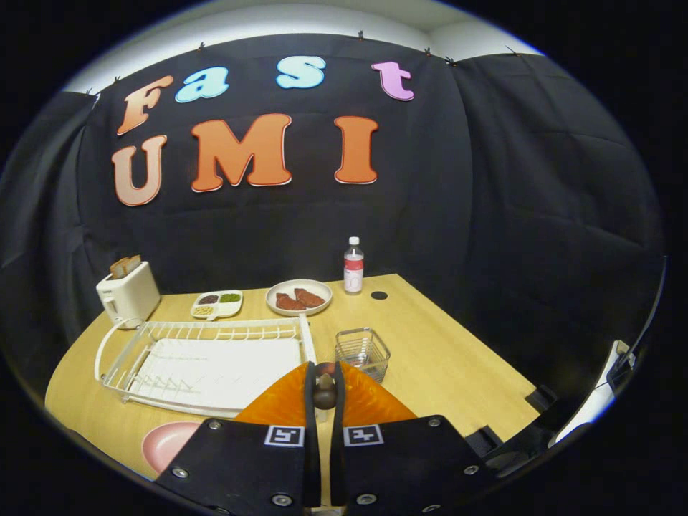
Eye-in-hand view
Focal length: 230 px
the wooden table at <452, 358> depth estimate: 0.405 meters.
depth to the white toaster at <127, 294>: 0.394 meters.
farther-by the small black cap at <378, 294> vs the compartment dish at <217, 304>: 0.112 meters.
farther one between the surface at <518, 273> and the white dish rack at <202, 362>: The surface at <518, 273>.
